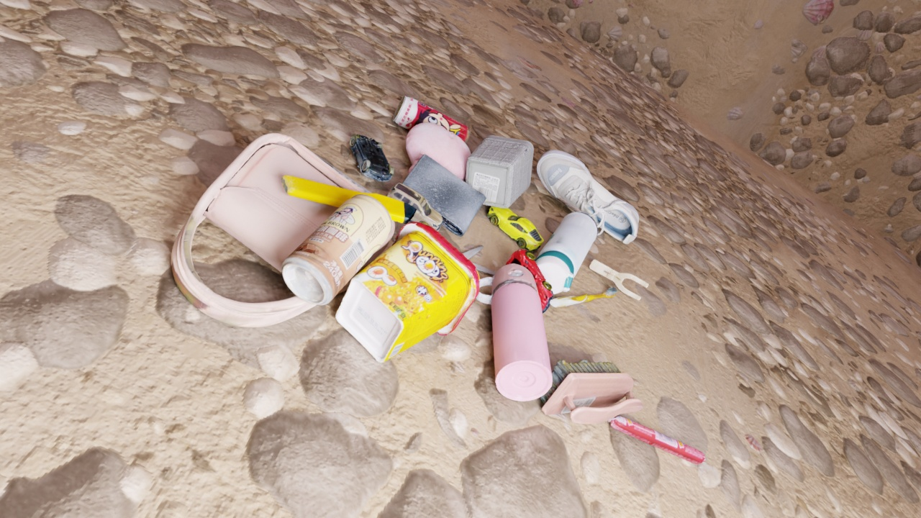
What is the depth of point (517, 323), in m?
0.79
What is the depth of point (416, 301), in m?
0.66
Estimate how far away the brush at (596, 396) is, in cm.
80.4
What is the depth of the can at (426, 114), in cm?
117.9
